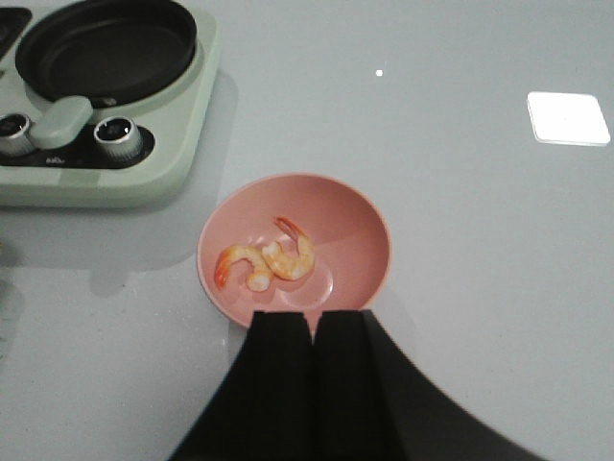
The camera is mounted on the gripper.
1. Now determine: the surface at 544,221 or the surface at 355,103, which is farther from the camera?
the surface at 355,103
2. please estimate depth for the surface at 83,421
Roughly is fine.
32 centimeters
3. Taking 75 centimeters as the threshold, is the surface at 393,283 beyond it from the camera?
no
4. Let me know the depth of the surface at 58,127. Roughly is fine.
34 centimeters
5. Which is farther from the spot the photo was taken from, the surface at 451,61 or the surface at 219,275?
the surface at 451,61
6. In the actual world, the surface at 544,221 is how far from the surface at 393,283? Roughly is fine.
14 centimeters
